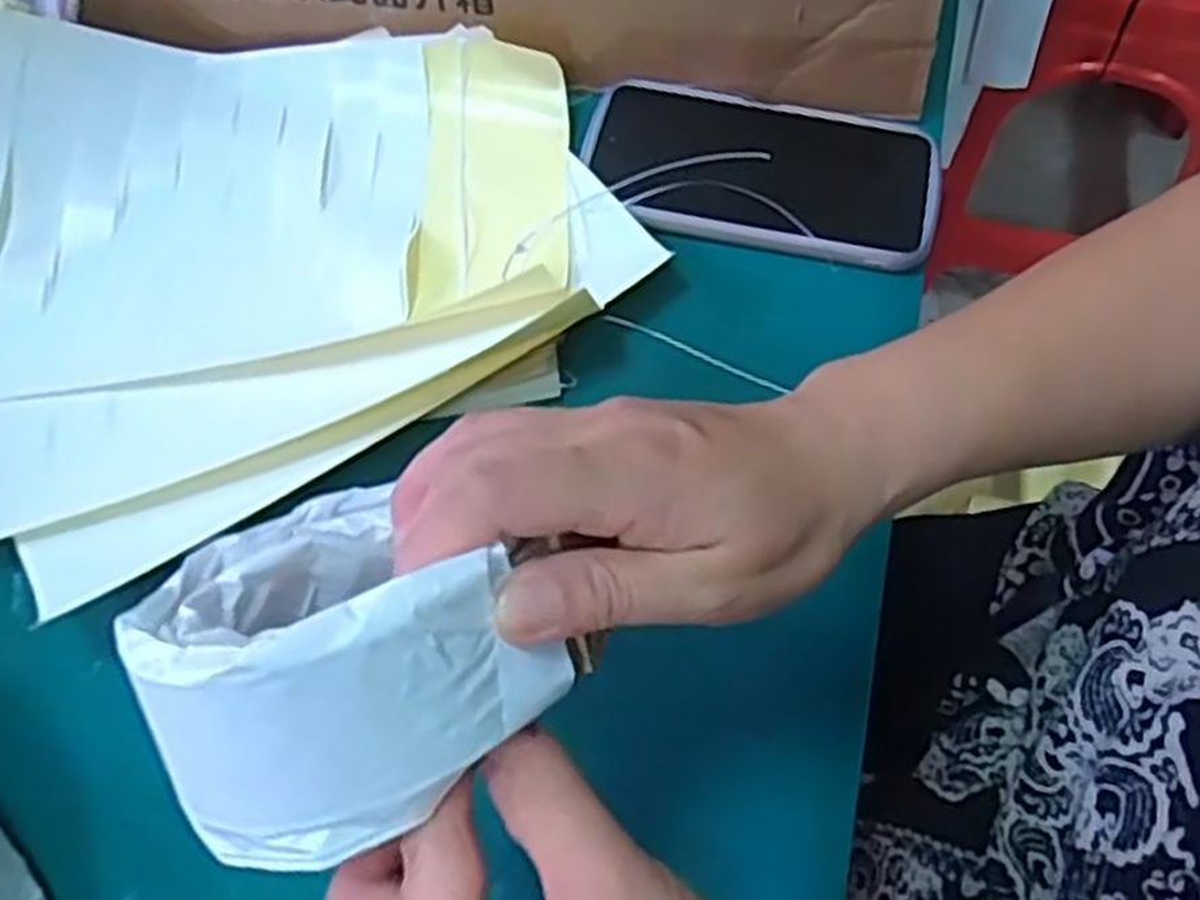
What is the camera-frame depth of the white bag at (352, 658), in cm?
24.3
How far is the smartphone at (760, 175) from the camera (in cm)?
48.7
